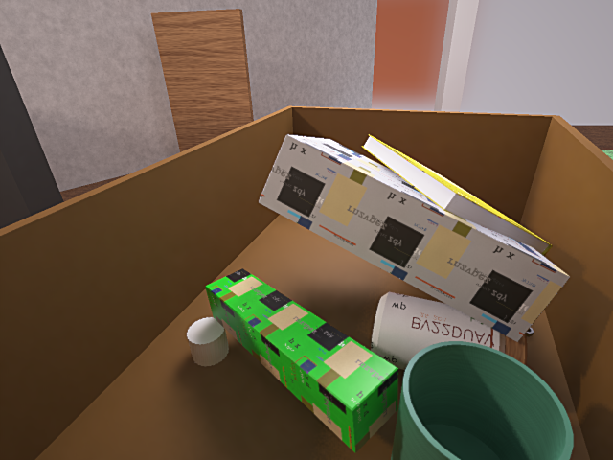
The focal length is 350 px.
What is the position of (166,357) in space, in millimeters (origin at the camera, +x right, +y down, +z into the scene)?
(-137, 125, 339)

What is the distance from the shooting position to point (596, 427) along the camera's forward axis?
24.6 centimetres

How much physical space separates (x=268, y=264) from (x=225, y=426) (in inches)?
8.96

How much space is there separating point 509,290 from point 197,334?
0.866ft

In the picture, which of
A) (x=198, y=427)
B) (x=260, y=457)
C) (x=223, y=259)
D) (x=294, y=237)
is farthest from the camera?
(x=294, y=237)

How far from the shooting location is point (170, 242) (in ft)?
1.184

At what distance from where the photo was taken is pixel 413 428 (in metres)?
0.186

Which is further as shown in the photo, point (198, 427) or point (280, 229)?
point (280, 229)

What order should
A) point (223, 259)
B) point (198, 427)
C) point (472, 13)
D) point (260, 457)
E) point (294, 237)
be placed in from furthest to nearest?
1. point (472, 13)
2. point (294, 237)
3. point (223, 259)
4. point (198, 427)
5. point (260, 457)

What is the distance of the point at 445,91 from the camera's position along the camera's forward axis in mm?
1583

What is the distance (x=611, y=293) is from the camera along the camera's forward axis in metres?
0.254

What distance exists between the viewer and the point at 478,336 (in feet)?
0.890

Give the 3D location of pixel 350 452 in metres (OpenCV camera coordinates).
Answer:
(0.032, 0.165, 0.256)

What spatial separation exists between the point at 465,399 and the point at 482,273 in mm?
91

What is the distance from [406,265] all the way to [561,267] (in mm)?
204

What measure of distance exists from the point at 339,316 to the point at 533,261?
20.0 cm

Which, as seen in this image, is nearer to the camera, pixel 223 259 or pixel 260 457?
pixel 260 457

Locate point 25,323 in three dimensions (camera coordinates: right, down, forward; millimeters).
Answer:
(-193, 64, 238)

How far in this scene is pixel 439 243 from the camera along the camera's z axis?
0.253 m

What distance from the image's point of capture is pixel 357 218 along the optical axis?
0.264 m

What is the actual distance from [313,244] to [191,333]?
23.6 centimetres

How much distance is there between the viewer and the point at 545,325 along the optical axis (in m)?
0.360

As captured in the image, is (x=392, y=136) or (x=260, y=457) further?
(x=392, y=136)
